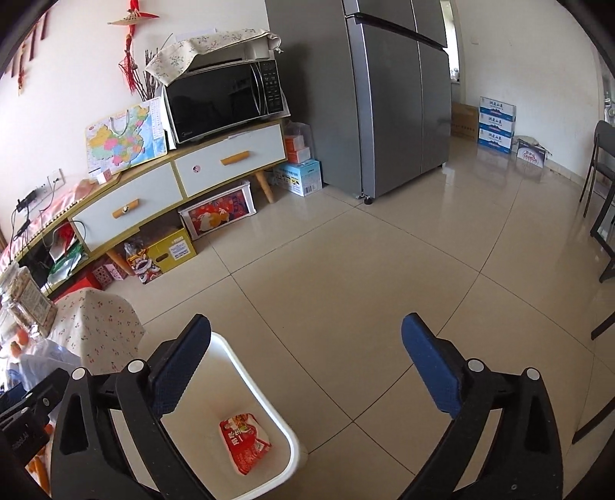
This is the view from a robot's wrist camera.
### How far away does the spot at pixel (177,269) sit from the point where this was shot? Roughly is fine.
Roughly 85cm.

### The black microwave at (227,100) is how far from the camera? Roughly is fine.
Somewhere near 72cm.

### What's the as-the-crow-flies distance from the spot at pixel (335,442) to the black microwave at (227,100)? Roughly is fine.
Straight line: 107cm.

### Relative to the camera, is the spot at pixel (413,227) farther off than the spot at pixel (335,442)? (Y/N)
Y

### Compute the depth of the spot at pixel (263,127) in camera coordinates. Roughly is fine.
The spot at pixel (263,127) sits about 89cm away.

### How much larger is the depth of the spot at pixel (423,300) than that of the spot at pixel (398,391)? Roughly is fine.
The gap is 18cm.

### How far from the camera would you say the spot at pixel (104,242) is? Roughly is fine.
Depth: 68cm.

